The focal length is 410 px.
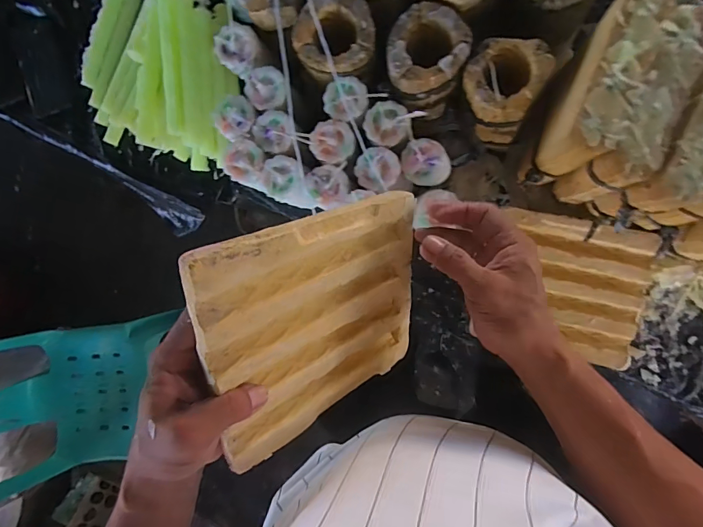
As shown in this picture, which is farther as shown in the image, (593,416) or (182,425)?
(593,416)

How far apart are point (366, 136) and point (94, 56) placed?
496 mm

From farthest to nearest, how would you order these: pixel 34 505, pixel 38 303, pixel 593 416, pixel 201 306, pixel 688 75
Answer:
pixel 38 303 → pixel 34 505 → pixel 688 75 → pixel 593 416 → pixel 201 306

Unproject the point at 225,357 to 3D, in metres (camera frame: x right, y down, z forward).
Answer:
(-0.090, 0.067, 0.295)

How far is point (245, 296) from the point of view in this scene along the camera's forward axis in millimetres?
291

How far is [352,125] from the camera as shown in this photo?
49.3cm

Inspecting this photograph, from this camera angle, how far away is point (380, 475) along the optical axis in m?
0.300

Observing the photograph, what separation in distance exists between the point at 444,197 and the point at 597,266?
25.1 centimetres

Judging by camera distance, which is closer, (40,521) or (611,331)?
(611,331)

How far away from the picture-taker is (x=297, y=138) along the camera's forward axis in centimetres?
50.0

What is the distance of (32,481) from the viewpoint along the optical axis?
125.3 cm

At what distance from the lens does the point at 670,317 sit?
57.1 centimetres

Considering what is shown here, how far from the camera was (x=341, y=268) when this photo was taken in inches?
13.52

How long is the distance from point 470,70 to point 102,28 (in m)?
0.590

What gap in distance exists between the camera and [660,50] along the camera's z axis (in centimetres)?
38.0

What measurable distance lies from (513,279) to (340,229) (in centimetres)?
14.2

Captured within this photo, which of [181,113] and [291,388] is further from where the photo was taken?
[181,113]

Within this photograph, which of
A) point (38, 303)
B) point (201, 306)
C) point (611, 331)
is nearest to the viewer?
point (201, 306)

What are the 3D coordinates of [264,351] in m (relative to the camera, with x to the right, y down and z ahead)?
(-0.066, 0.067, 0.313)

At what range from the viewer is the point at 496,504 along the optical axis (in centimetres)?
26.5

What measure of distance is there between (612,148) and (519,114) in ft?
0.358

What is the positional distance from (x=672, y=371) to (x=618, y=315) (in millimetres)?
106

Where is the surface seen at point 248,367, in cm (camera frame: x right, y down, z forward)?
(-7.6, 7.7, 30.3)
